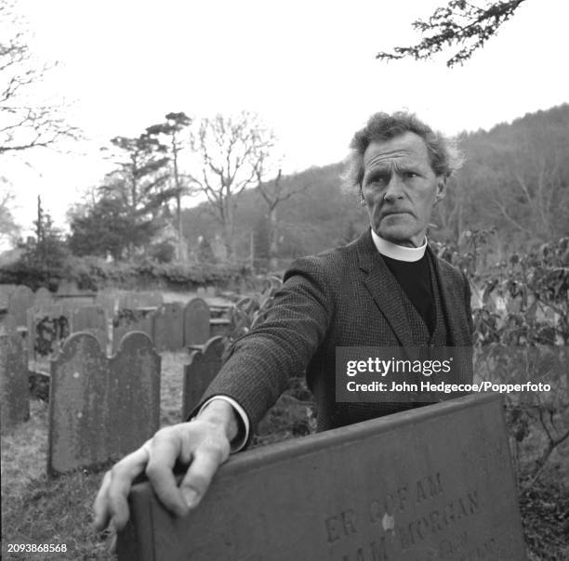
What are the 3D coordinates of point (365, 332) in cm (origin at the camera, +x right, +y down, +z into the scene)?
(22, 14, 144)

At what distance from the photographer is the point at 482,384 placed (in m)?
2.78

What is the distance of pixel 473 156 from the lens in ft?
36.4

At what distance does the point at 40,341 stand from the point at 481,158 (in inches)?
377

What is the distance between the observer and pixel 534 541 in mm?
2926

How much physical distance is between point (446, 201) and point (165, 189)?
701 inches

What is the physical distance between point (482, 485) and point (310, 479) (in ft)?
1.86

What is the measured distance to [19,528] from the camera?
128 inches

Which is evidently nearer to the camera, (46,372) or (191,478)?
(191,478)

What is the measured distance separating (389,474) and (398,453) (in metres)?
0.05

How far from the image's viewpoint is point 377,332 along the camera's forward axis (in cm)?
146

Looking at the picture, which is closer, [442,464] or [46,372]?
[442,464]

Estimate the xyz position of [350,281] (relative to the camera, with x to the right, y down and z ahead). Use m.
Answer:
(0.19, 0.00, 1.50)

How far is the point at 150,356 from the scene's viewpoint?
4723mm

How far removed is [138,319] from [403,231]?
8.88 metres

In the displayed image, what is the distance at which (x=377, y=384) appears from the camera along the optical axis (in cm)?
143

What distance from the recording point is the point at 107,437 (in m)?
4.42

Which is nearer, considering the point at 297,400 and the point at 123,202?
the point at 297,400

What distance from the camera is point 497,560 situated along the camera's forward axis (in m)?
1.29

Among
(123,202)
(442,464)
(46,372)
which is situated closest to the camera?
(442,464)

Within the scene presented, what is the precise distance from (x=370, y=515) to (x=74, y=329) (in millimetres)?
8352

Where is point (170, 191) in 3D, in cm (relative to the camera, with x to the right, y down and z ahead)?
(-652, -509, 3030)

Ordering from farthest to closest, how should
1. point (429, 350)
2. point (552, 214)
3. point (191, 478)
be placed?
point (552, 214), point (429, 350), point (191, 478)
